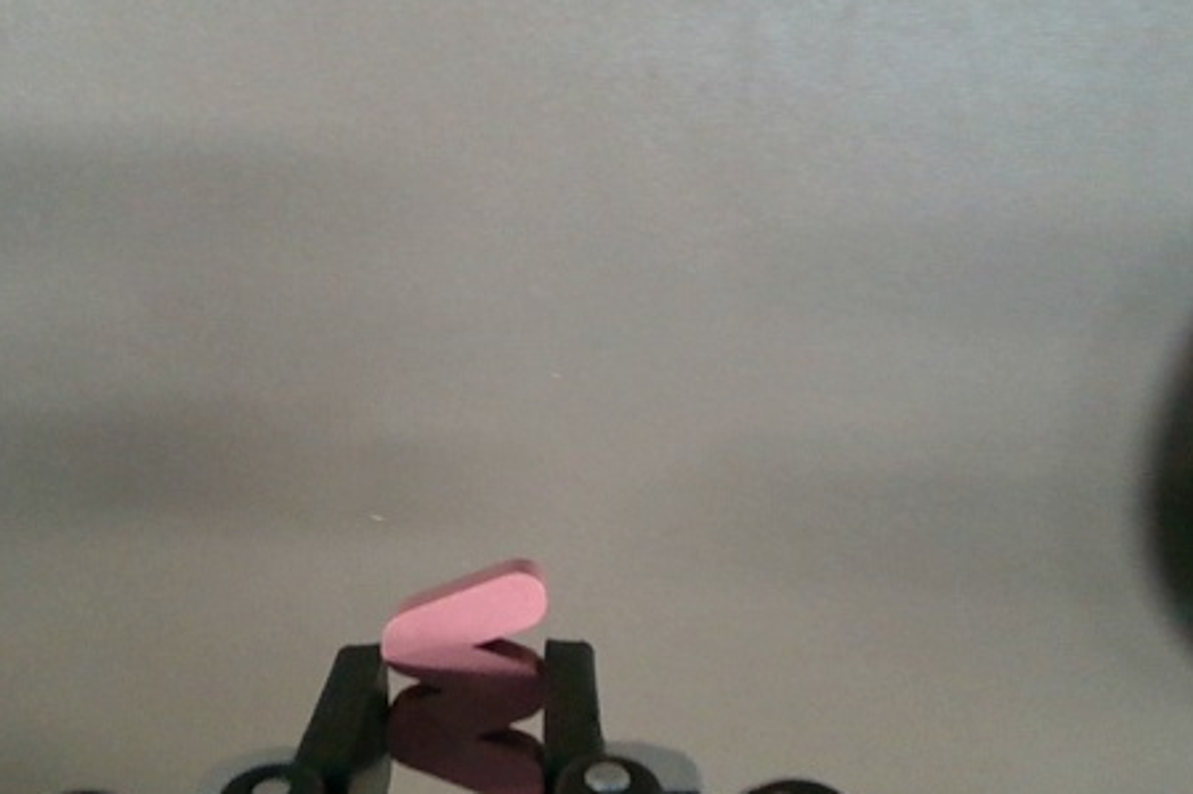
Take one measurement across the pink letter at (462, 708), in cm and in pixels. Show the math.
Actual size ≈ 3.2 cm
Endpoints: (460, 786), (466, 576)
Size in the image = √((466 - 460)² + (786 - 576)²) = 210 px
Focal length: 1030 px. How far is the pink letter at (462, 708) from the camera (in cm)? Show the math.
Depth = focal length · actual size / size in the image = 1030 · 3.2 / 210 = 15.7 cm
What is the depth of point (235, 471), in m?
0.309
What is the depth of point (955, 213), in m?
0.305
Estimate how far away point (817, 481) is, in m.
0.321
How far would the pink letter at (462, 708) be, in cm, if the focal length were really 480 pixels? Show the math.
Depth = focal length · actual size / size in the image = 480 · 3.2 / 210 = 7.3 cm
